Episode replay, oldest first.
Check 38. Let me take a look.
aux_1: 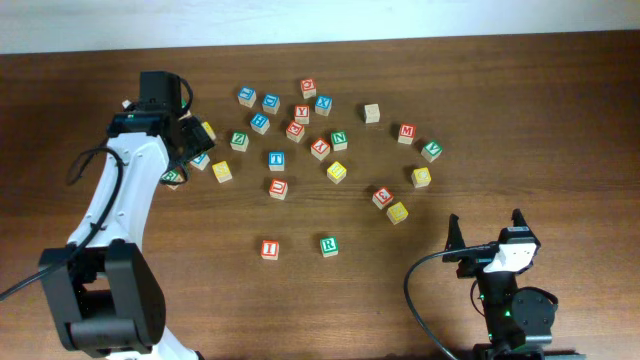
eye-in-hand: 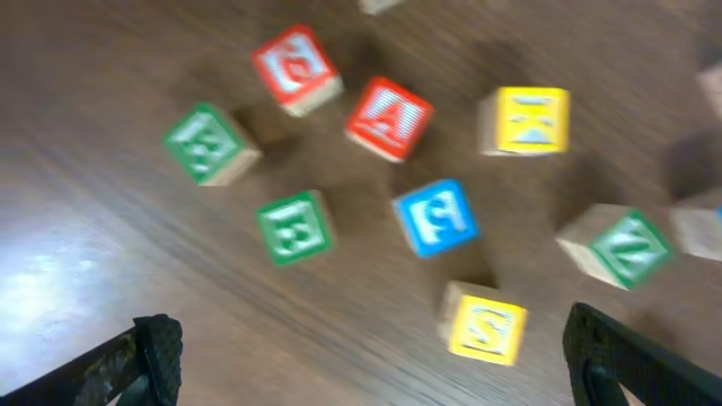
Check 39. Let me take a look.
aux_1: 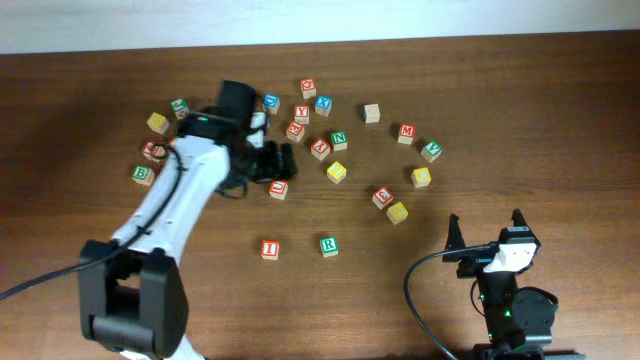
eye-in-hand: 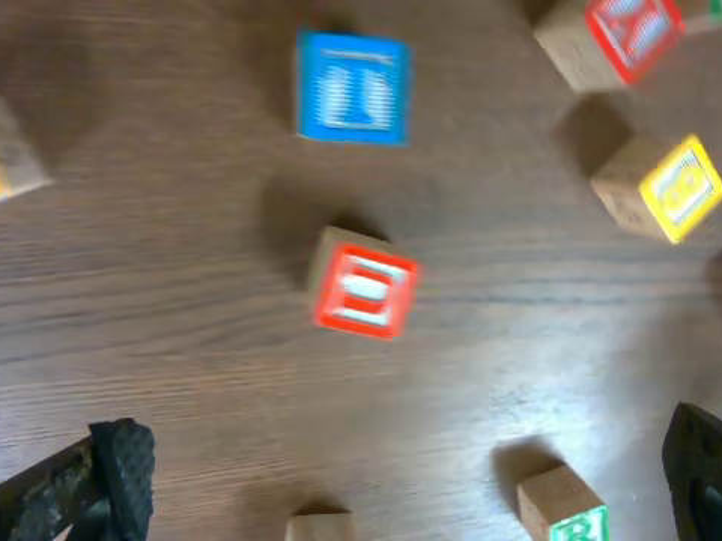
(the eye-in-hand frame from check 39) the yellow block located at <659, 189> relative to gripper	right: 4.0in, up: 0.7in, forward: 4.3in
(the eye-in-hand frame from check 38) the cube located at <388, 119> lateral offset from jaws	right: 0.5in
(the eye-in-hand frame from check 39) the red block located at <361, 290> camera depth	6.5in
